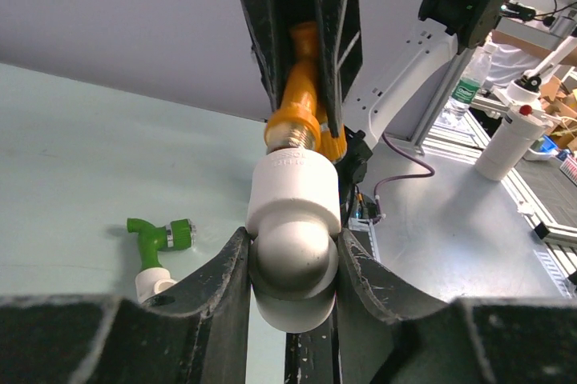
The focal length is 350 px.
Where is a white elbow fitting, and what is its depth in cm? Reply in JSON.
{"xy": [293, 208], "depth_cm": 12.4}
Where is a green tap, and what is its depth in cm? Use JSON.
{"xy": [171, 238], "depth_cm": 43.6}
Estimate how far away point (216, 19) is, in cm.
70.4
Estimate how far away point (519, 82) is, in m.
1.248
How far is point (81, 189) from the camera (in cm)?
49.6
